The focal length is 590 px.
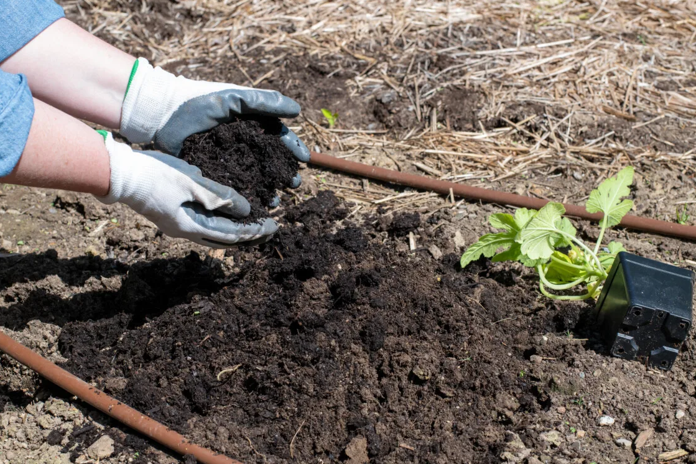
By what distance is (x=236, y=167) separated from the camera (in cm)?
257

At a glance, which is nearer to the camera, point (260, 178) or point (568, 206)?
point (260, 178)

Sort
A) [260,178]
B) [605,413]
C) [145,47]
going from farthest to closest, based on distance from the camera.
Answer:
[145,47]
[260,178]
[605,413]

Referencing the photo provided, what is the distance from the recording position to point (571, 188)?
11.1 feet

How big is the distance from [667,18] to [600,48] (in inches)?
29.7

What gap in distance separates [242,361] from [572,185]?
216cm

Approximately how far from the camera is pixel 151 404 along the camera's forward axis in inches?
90.5

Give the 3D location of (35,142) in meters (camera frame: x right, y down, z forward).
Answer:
(-1.02, -0.29, 1.92)

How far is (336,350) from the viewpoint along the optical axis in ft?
7.87

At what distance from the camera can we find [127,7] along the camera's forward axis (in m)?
5.02

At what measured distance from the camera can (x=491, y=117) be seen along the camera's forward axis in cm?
384

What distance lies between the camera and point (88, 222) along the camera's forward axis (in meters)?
3.23

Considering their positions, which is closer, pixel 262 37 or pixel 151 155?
pixel 151 155

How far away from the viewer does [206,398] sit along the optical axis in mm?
2315

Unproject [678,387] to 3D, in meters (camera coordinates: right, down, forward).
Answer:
(1.30, 0.61, 2.27)

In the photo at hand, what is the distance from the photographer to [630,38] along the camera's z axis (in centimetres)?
439

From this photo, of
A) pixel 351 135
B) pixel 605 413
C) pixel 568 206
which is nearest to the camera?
pixel 605 413

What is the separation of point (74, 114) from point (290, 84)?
1.84 m

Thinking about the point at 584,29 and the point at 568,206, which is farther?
the point at 584,29

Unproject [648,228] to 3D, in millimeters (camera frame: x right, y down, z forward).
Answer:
(1560, -18, 3017)

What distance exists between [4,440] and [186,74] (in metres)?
2.82

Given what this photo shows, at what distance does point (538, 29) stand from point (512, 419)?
11.0ft

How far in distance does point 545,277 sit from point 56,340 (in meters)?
2.21
